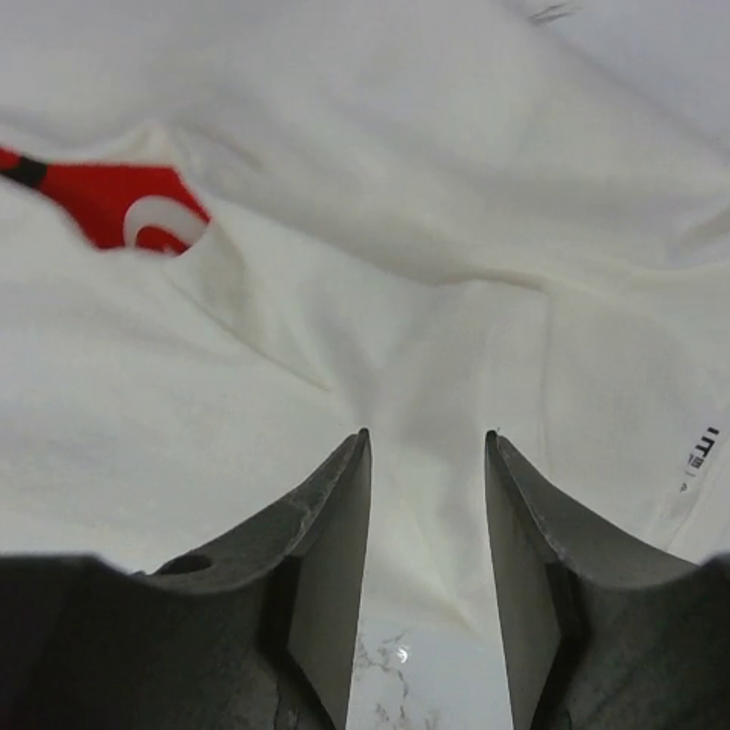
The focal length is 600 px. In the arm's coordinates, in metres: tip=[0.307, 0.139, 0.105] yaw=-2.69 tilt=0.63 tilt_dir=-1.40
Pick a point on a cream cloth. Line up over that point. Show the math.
Cream cloth: at (437, 304)
Going straight down, the gripper lands at: (380, 360)
Gap right in the image: about 0.023 m
Gap up in the image: about 0.021 m
Image right, in the arm's axes = (cos(yaw), sin(yaw)) = (cos(-2.69), sin(-2.69)) = (-0.900, -0.436)
Image up, in the arm's axes = (-sin(yaw), cos(yaw)) = (0.436, -0.900)
Move = gap right * image right + gap up * image up = 0.023 * (-0.900, -0.436) + 0.021 * (0.436, -0.900) = (-0.012, -0.029) m
Target = tip + move = (0.307, 0.139) + (-0.012, -0.029) = (0.295, 0.110) m
Distance to move = sqrt((-0.012)^2 + (-0.029)^2) = 0.031 m
Already lined up (within 0.02 m)? 0.031 >= 0.02, so no
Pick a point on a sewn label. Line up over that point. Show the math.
Sewn label: at (703, 452)
Going straight down, the gripper lands at: (380, 360)
Gap right in the image: about 0.155 m
Gap up in the image: about -0.055 m
Image right, in the arm's axes = (cos(yaw), sin(yaw)) = (cos(-2.69), sin(-2.69)) = (-0.900, -0.436)
Image up, in the arm's axes = (-sin(yaw), cos(yaw)) = (0.436, -0.900)
Move = gap right * image right + gap up * image up = 0.155 * (-0.900, -0.436) + (-0.055) * (0.436, -0.900) = (-0.163, -0.018) m
Target = tip + move = (0.307, 0.139) + (-0.163, -0.018) = (0.144, 0.121) m
Distance to move = sqrt((-0.163)^2 + (-0.018)^2) = 0.164 m
Already lined up (within 0.02 m)? 0.164 >= 0.02, so no
